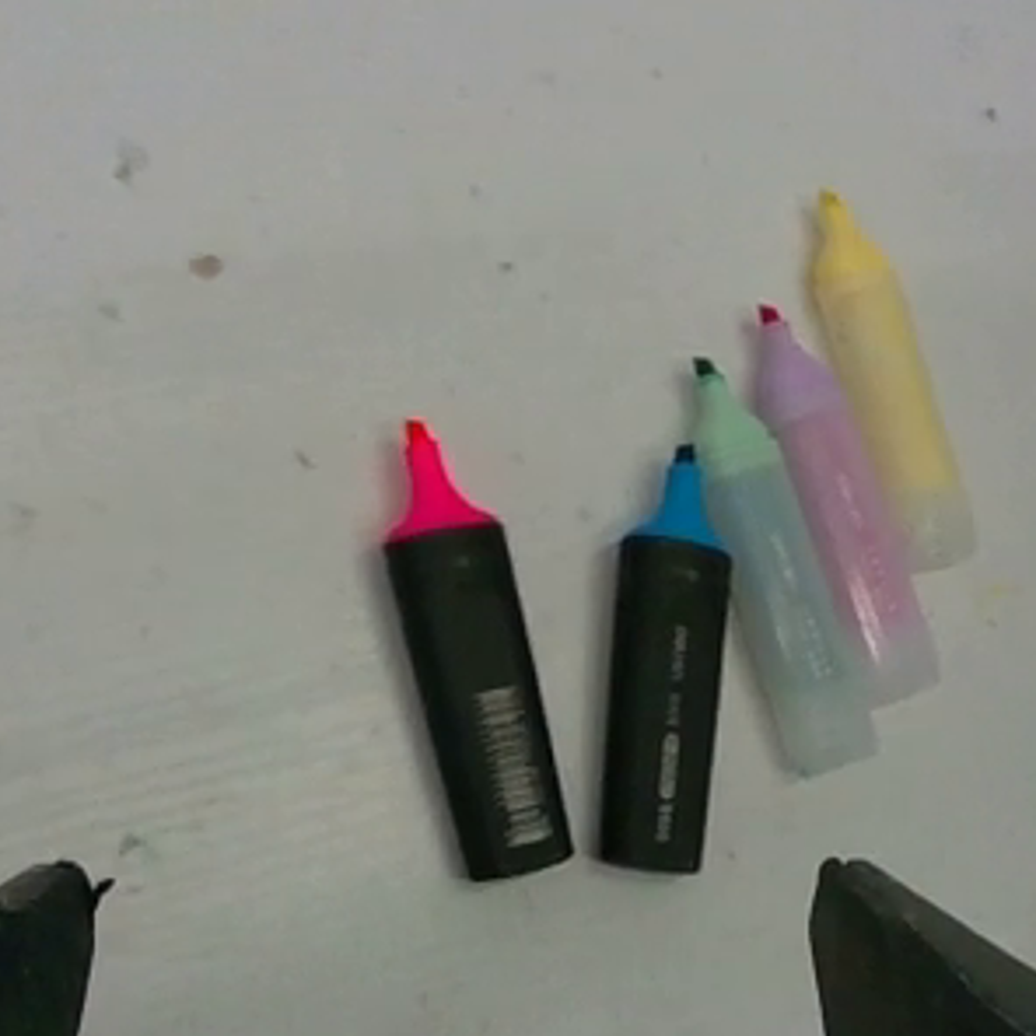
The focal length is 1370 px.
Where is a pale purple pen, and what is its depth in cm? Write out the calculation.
Location: (799, 400)
Edges: (763, 305), (915, 689)
Apparent size = sqrt((915 - 763)^2 + (689 - 305)^2) = 413 px
True size ≈ 10.3 cm
Distance = focal length * true size / apparent size = 1370 * 10.3 / 413 = 34.2 cm
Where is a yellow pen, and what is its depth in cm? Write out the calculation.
Location: (855, 285)
Edges: (825, 190), (941, 564)
Apparent size = sqrt((941 - 825)^2 + (564 - 190)^2) = 392 px
True size ≈ 10.4 cm
Distance = focal length * true size / apparent size = 1370 * 10.4 / 392 = 36.3 cm
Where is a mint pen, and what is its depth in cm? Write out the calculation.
Location: (810, 670)
Edges: (704, 363), (838, 765)
Apparent size = sqrt((838 - 704)^2 + (765 - 363)^2) = 424 px
True size ≈ 10.0 cm
Distance = focal length * true size / apparent size = 1370 * 10.0 / 424 = 32.3 cm
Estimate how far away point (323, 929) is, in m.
0.27
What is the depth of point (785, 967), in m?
0.31
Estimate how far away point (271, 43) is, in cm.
31.1
